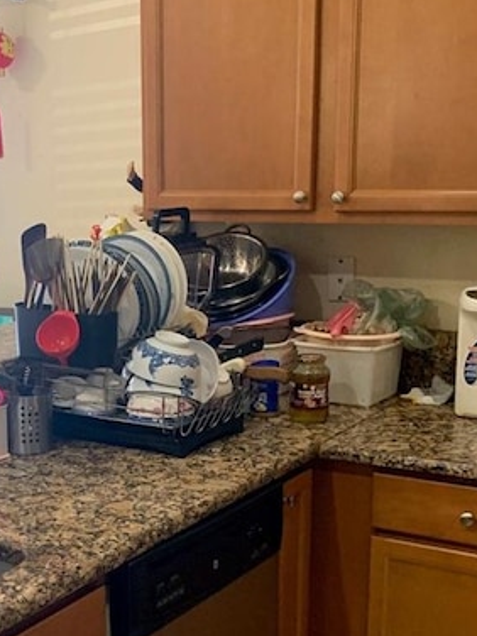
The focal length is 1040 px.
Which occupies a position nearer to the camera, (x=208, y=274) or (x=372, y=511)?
(x=372, y=511)

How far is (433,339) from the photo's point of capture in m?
2.82

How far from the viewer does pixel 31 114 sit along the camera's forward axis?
11.3 ft

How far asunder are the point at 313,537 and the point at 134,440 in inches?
20.0

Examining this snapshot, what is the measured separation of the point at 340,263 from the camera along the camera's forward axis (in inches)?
116

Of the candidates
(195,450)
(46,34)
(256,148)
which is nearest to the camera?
(195,450)

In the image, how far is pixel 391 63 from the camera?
8.26 feet

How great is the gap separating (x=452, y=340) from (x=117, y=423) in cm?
98

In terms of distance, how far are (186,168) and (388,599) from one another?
121cm

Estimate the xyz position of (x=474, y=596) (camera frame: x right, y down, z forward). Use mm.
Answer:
(515, 608, 2278)

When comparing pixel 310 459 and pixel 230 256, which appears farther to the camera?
pixel 230 256

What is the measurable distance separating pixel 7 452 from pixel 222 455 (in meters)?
0.47

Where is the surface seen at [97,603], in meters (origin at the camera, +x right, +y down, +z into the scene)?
(-0.23, 0.48, 1.69)

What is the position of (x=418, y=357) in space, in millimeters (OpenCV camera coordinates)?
(475, 112, 2845)

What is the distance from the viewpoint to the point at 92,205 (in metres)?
3.38

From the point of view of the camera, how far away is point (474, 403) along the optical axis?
2.57 meters

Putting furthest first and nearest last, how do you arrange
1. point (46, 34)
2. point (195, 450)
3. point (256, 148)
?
point (46, 34), point (256, 148), point (195, 450)

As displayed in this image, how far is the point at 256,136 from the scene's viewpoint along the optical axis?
8.81 ft

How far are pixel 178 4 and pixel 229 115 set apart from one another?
0.31 meters

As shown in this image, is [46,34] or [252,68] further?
[46,34]

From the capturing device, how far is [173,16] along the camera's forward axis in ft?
9.01

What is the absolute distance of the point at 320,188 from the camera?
265 centimetres

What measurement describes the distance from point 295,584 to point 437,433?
481 millimetres
